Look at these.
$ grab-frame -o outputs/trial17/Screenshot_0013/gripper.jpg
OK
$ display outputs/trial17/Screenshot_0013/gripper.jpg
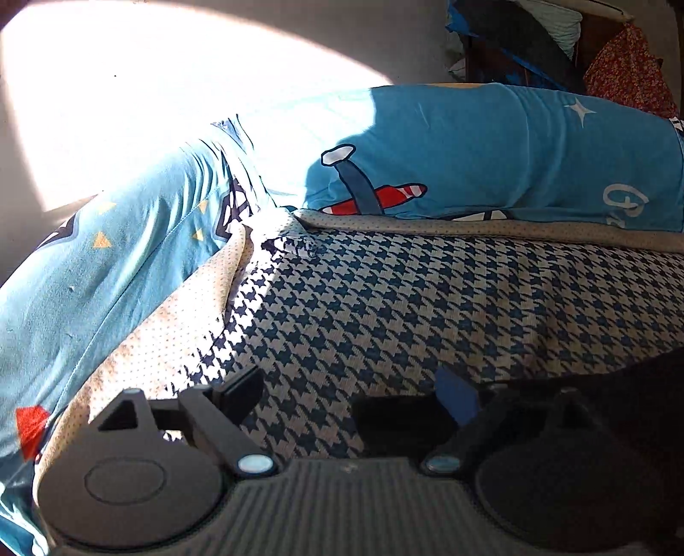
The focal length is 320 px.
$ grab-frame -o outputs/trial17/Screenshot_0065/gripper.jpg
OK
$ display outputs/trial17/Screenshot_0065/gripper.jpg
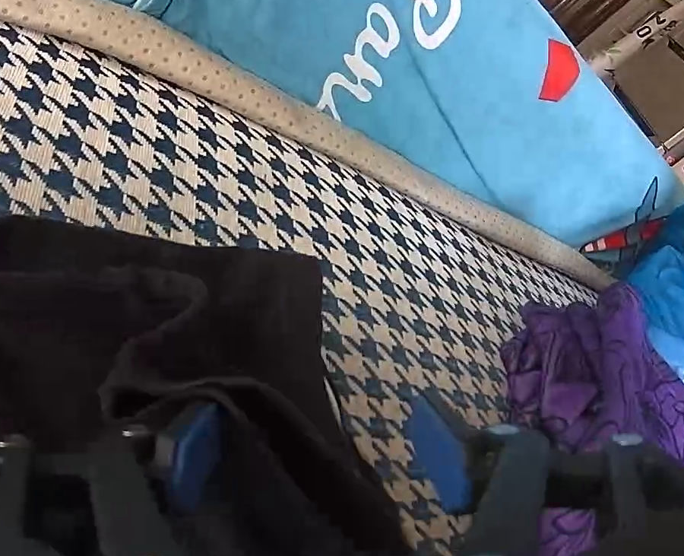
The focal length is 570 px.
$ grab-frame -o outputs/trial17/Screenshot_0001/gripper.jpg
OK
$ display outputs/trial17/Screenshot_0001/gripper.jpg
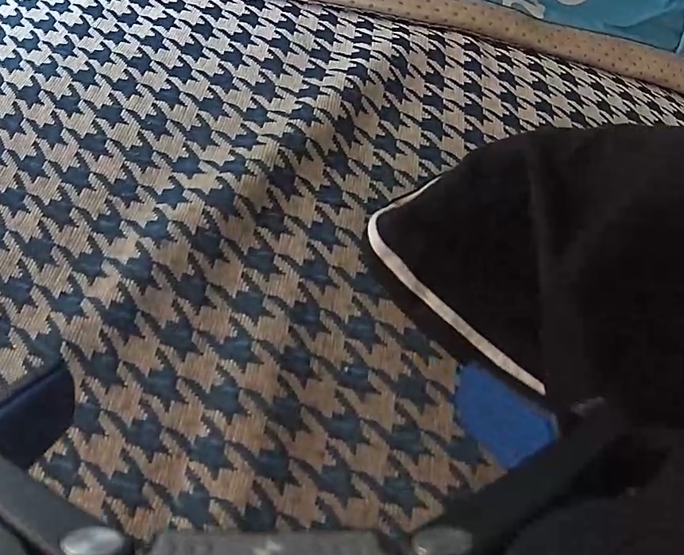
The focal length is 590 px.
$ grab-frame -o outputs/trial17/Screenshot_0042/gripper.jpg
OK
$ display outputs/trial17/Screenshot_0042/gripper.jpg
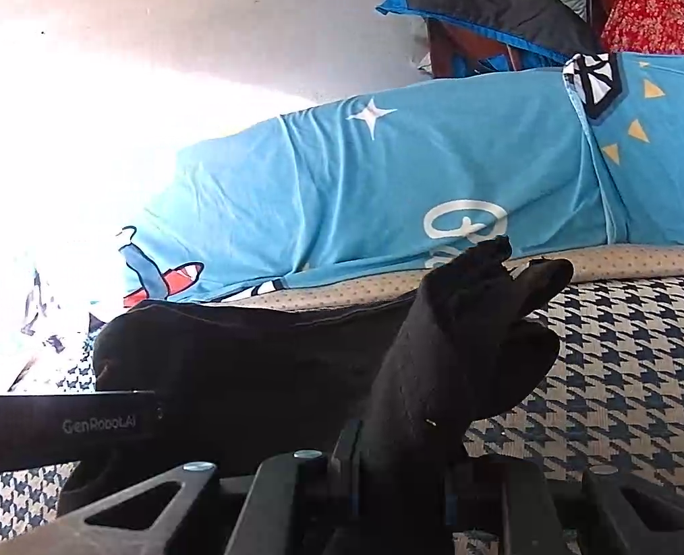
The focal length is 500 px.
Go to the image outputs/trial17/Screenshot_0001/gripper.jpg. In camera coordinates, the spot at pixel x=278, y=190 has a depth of 0.271 metres.
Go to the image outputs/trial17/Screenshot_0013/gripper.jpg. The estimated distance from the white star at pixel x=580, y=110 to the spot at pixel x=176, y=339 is 0.546 metres.
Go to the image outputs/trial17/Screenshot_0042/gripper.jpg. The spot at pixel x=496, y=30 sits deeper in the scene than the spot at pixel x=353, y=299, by 0.654 metres.
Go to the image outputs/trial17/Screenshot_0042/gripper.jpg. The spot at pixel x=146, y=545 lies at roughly 0.059 metres from the camera.
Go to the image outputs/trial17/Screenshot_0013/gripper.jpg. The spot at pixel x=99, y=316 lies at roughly 0.246 metres from the camera.
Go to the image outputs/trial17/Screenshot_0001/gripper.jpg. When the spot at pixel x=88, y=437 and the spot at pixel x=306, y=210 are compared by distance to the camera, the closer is the spot at pixel x=88, y=437.
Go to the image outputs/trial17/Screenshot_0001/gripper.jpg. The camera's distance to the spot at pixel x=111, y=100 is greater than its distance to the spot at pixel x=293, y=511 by 0.084 metres.
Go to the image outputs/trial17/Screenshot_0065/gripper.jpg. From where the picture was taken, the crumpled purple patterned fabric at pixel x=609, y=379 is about 0.311 metres away.
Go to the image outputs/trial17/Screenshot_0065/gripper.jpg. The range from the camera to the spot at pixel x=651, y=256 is 0.545 metres.
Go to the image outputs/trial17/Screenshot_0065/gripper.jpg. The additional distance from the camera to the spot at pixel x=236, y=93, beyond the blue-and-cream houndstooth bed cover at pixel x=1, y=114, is 0.110 metres.
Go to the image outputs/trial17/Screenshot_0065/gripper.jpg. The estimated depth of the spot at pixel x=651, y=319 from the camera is 0.461 metres.
